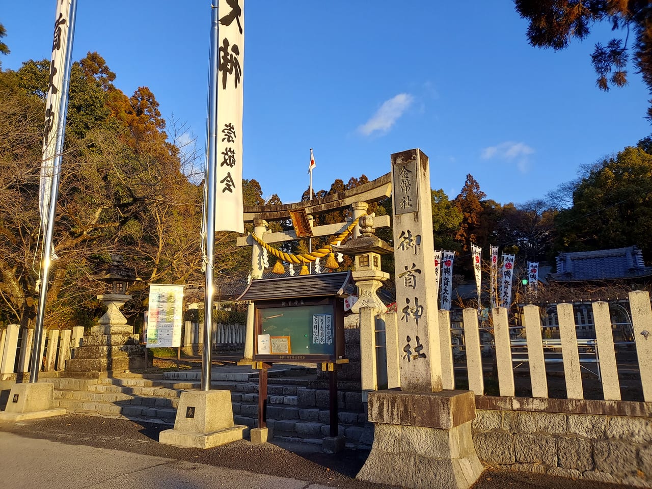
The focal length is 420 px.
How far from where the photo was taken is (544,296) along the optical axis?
569 inches

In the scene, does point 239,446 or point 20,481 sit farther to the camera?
point 239,446

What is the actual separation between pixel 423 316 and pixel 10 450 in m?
6.36

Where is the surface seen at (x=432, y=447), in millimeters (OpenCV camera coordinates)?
(1084, 2076, 4293)

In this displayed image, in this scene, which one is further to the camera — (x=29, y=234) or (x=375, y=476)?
(x=29, y=234)

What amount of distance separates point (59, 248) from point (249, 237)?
5.46 meters

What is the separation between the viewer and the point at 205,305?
639 cm

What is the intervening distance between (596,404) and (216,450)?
4720mm

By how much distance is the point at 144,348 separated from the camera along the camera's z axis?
41.5ft

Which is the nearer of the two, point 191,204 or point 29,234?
point 29,234

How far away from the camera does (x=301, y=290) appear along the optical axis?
629 cm

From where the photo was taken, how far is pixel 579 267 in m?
25.7

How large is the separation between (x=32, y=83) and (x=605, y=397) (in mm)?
23049

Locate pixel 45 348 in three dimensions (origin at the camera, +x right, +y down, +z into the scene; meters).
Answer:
(-8.72, 3.23, 13.06)

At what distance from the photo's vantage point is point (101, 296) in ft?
40.3

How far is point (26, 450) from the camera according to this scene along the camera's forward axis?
625cm

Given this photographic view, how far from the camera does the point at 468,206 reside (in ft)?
123

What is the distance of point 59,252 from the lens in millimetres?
11414

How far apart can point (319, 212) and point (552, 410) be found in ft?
30.0

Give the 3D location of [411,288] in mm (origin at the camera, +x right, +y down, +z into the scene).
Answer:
(987, 510, 4867)

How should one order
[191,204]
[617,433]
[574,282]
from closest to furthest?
1. [617,433]
2. [191,204]
3. [574,282]

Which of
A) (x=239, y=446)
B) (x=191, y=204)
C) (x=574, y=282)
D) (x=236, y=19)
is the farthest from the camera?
(x=574, y=282)

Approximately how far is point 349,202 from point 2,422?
933cm
